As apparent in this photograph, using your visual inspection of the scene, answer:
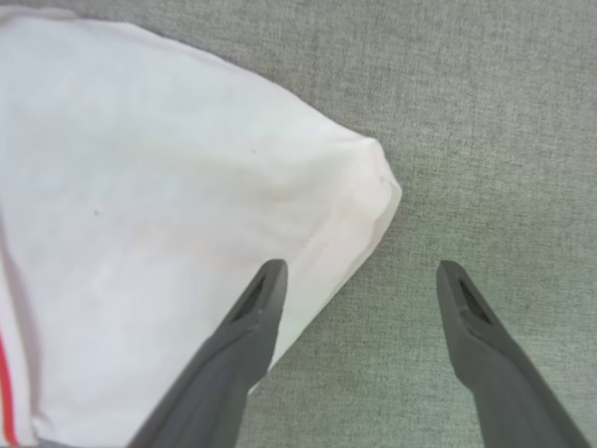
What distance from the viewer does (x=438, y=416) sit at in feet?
0.429

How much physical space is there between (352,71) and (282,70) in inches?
0.95

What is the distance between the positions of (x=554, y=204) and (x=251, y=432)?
0.136 metres

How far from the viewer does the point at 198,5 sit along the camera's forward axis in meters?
0.125

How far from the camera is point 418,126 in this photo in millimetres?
129

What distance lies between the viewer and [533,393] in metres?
0.061

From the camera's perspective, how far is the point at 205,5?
0.410 ft

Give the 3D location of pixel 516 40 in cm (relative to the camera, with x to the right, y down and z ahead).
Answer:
(8.4, -7.1, 13.1)

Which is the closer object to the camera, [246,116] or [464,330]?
[464,330]

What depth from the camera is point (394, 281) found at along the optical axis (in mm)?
129

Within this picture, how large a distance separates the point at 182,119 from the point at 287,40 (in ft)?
0.145

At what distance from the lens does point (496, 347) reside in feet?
0.234

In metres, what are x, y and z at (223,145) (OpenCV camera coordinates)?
(-0.023, -0.024, 0.118)

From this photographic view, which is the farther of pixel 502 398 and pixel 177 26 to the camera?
pixel 177 26

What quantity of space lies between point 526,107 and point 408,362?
10.5 centimetres

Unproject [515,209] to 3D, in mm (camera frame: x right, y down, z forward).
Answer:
(81, -5, 131)

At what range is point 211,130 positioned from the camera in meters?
0.118

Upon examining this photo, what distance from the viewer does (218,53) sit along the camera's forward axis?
125mm

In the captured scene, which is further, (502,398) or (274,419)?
(274,419)

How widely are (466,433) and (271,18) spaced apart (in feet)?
0.531

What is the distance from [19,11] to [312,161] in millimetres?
97
